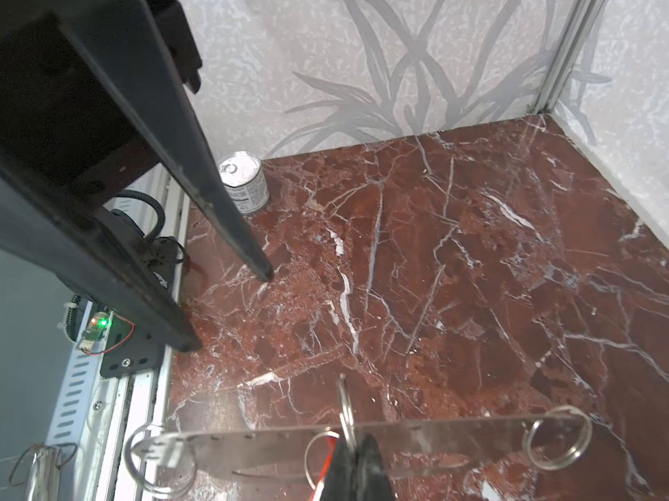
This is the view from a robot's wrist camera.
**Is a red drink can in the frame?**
No

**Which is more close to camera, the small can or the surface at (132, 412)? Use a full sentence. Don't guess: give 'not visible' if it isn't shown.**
Comparing the small can with the surface at (132, 412), the nearer to the camera is the surface at (132, 412).

